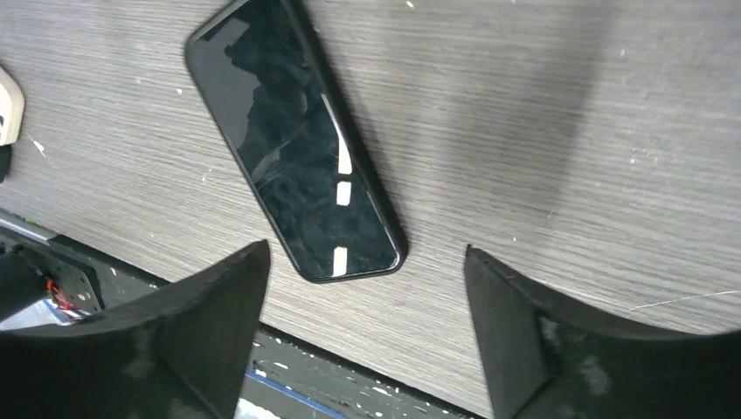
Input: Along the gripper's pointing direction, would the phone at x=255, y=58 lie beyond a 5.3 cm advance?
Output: Yes
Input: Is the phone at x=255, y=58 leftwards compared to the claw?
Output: Yes
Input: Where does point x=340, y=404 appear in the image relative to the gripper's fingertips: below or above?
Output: Below
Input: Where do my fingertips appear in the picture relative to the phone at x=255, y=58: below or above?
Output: Below
